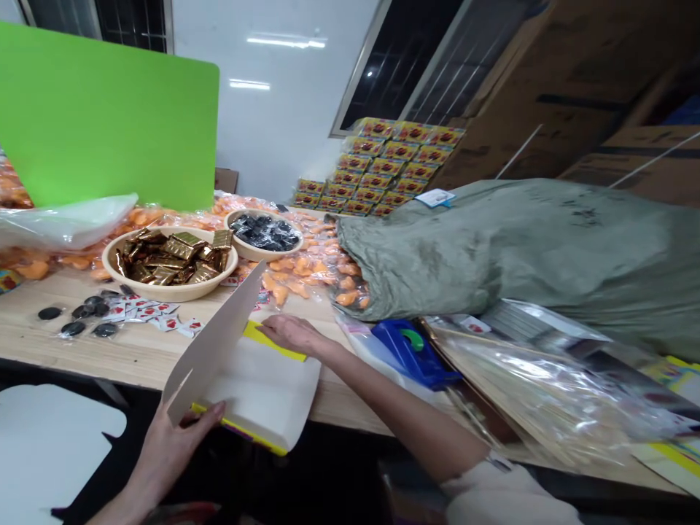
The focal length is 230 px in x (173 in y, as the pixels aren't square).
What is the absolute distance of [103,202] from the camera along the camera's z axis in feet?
1.403

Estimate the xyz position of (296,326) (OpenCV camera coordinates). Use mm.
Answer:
(-81, 137, 367)

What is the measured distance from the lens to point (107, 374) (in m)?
0.238

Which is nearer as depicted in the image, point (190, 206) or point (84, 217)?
point (84, 217)

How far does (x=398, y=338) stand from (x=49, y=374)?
0.864m

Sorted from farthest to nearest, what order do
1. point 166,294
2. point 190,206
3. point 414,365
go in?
point 190,206
point 414,365
point 166,294

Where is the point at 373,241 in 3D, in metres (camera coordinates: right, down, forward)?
(0.072, -0.098, 0.918)

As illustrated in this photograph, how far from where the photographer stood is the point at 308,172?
1939 mm

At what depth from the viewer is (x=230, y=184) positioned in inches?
69.87

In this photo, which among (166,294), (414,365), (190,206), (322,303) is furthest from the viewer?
(190,206)

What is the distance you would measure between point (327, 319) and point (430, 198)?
75.5 centimetres

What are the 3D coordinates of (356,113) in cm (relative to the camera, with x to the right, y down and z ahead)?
(3.4, -147.8, 189.6)

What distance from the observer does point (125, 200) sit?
460mm

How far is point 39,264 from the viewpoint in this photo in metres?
0.281

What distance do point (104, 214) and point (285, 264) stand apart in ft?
1.749

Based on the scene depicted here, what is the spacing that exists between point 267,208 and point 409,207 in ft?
1.788

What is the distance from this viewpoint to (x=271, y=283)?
1.818ft

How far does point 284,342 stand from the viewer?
354 millimetres

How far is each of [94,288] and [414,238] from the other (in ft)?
2.996

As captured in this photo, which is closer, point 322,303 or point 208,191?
point 322,303

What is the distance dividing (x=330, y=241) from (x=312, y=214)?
338mm

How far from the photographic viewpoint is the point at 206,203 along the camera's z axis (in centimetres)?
73.4
